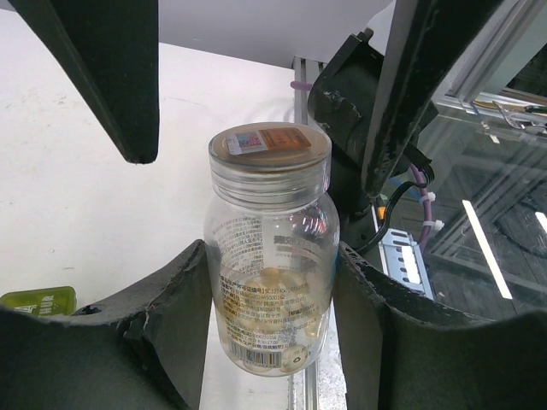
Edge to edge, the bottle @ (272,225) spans 1.8 inches.
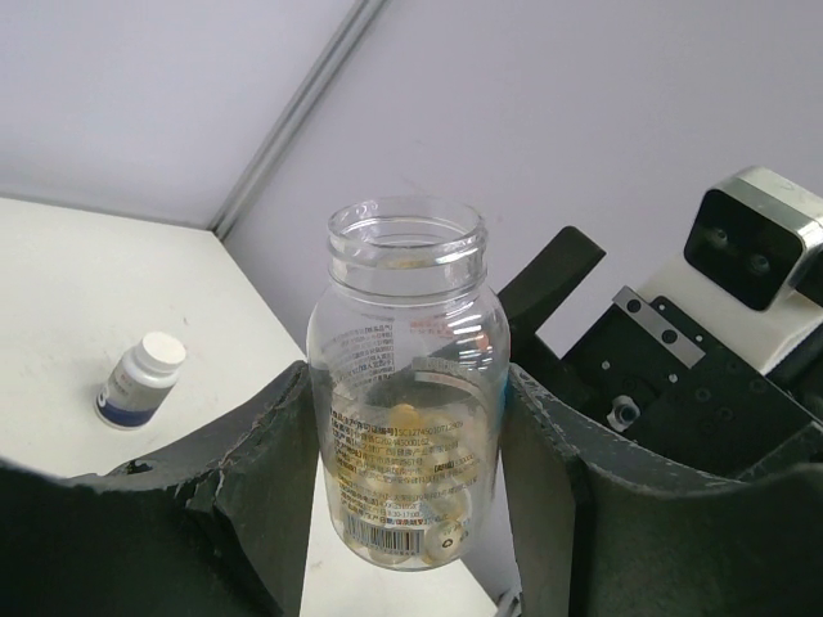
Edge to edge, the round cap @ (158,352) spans 1.4 inches.
